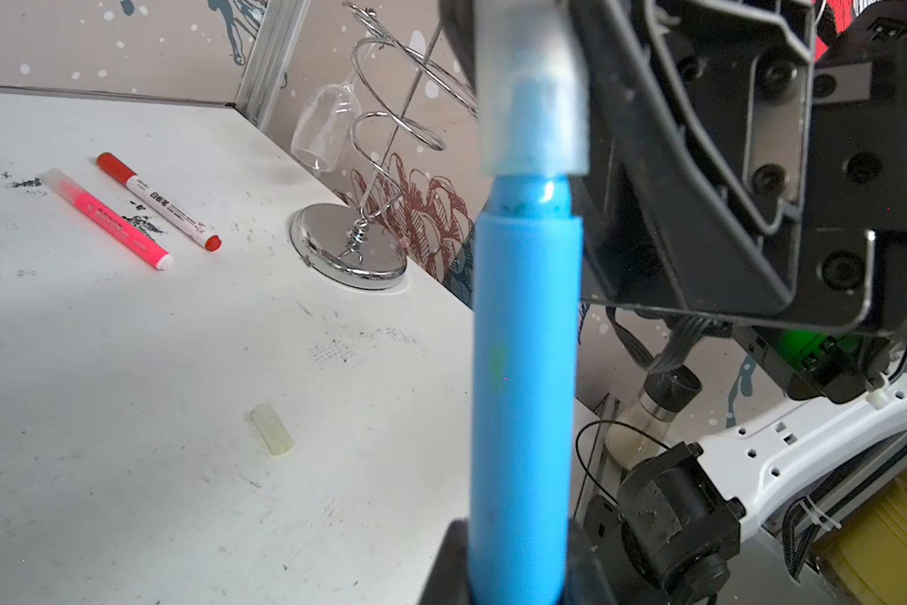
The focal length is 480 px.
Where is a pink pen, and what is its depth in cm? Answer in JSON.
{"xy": [55, 179], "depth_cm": 43.2}
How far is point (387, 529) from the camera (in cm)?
36.5
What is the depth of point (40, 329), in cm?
33.5
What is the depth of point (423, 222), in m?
0.759
